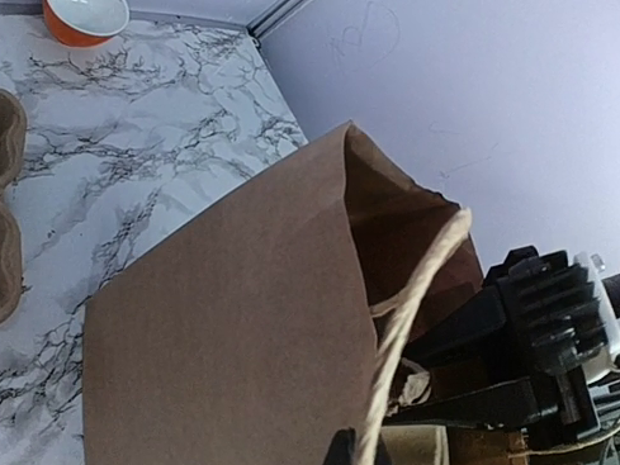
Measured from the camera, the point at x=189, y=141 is 0.549 meters away.
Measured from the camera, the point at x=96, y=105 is 0.451 meters away.
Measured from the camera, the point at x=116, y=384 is 0.272 meters away.
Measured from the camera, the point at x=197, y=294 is 0.214 meters away.
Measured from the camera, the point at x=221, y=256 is 0.205 meters away.
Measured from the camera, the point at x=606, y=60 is 0.536 meters away.
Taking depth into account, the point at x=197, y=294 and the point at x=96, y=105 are 0.356 meters apart.
